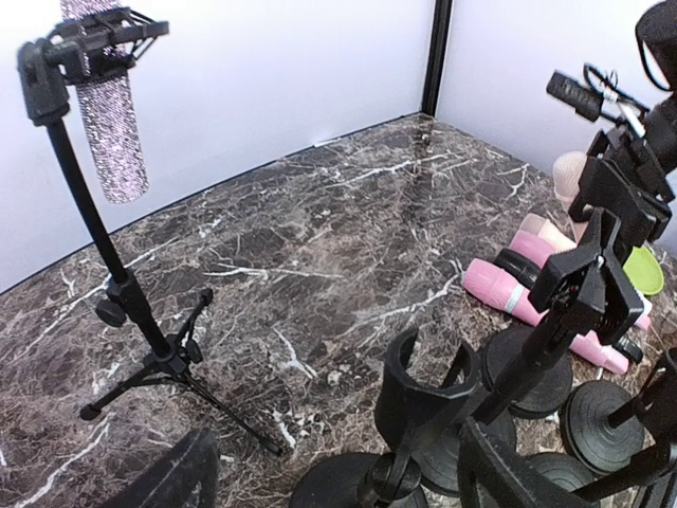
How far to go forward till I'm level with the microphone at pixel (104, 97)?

~148 mm

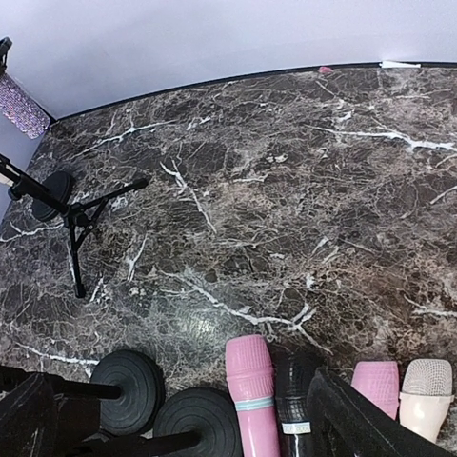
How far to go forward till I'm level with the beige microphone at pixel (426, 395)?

~45 mm

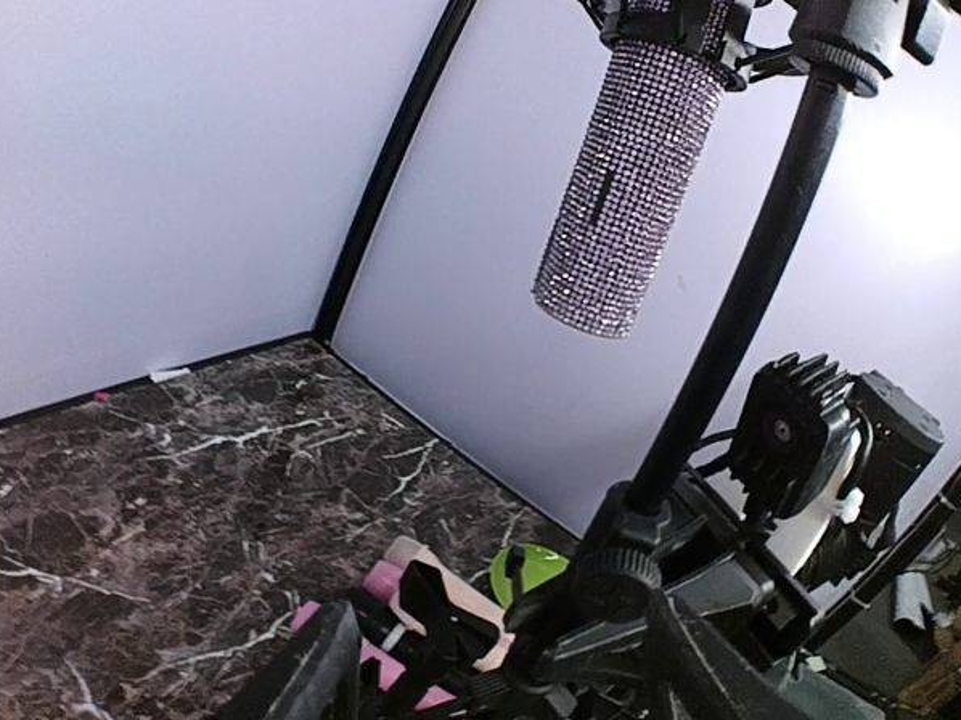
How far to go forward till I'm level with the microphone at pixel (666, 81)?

~98 mm

